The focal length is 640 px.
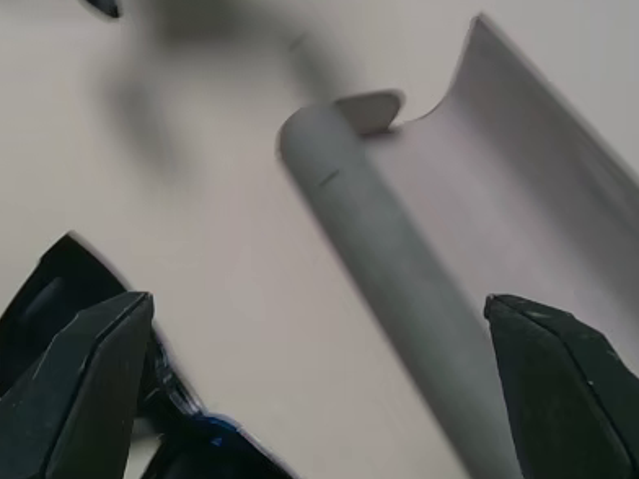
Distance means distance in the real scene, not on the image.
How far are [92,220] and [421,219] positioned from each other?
129mm

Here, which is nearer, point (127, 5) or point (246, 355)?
point (246, 355)

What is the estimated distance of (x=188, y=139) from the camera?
0.872 ft

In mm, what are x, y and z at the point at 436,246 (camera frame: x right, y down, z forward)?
(45, 3, 259)

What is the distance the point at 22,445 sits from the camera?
76 millimetres

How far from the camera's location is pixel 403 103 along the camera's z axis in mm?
280

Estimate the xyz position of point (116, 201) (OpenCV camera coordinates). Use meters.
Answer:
(-0.077, -0.015, 0.240)

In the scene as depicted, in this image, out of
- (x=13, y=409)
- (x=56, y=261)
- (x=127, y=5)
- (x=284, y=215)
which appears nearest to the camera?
(x=13, y=409)

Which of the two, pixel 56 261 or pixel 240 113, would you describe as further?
pixel 240 113

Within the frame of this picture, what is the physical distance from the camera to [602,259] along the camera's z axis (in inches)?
9.80

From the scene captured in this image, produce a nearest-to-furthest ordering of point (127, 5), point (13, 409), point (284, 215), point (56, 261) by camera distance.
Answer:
point (13, 409) < point (56, 261) < point (284, 215) < point (127, 5)

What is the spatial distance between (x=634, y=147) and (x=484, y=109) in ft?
0.292

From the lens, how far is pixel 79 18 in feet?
0.974

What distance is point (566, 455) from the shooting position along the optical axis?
96mm

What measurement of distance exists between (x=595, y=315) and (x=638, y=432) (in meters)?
0.176

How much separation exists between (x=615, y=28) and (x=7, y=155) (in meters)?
0.323

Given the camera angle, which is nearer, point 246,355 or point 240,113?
point 246,355

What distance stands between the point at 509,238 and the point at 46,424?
218 mm

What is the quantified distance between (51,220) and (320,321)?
0.105 metres

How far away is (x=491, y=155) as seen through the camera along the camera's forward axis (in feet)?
0.922

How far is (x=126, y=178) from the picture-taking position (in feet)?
0.813

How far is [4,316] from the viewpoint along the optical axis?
0.647ft

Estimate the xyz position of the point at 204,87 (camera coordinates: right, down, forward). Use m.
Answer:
(-0.051, -0.068, 0.286)
